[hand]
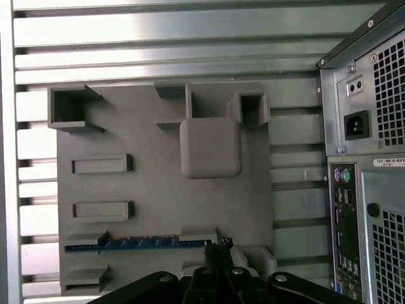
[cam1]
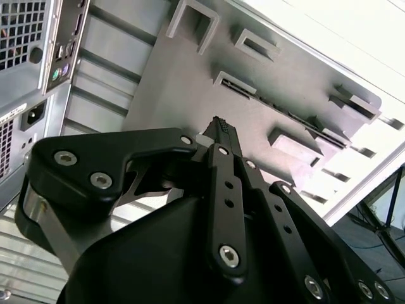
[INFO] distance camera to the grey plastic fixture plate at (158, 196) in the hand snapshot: 10 inches.
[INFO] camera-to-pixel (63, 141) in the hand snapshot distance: 10 inches.
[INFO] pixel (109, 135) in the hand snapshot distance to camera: 10 inches.
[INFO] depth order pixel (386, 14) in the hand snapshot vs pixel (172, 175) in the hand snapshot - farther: Pixel (172, 175) in the hand snapshot.
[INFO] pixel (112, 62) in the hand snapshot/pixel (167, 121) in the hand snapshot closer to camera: Pixel (167, 121) in the hand snapshot.
